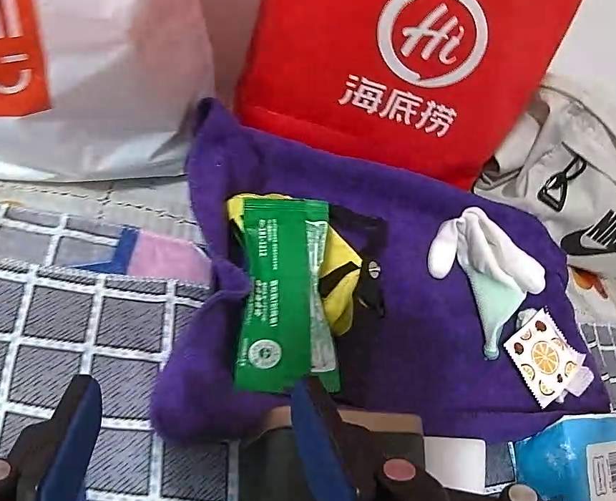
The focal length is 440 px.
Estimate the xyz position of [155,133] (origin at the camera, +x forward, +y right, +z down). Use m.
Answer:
(0.264, -0.095, -0.077)

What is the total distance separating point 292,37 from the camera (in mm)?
279

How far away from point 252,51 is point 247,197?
0.372 ft

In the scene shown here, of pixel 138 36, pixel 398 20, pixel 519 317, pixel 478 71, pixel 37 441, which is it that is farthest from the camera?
pixel 519 317

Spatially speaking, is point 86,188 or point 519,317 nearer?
point 86,188

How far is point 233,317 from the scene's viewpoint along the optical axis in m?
0.227

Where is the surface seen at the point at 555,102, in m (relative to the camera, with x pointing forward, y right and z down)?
(0.357, 0.245, -0.139)

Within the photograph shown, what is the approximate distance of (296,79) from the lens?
30.6cm

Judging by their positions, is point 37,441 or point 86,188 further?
point 86,188

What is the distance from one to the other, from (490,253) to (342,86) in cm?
16.8

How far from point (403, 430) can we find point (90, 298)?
186 millimetres

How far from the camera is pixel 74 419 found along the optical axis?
0.081 m

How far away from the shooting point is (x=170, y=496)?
18.2 centimetres

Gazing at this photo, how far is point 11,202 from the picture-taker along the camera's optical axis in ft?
0.796

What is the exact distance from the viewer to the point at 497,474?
266 mm

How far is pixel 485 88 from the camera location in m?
0.315

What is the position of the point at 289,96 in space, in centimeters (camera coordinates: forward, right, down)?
(31.7, -1.0, -11.5)

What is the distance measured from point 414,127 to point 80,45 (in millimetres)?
255

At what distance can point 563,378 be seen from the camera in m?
0.310

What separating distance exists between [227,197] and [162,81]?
0.281 feet

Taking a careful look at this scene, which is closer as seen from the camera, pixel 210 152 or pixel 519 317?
pixel 210 152

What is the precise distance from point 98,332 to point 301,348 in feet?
0.371

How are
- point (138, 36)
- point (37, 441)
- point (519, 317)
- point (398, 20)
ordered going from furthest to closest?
point (519, 317) → point (398, 20) → point (138, 36) → point (37, 441)
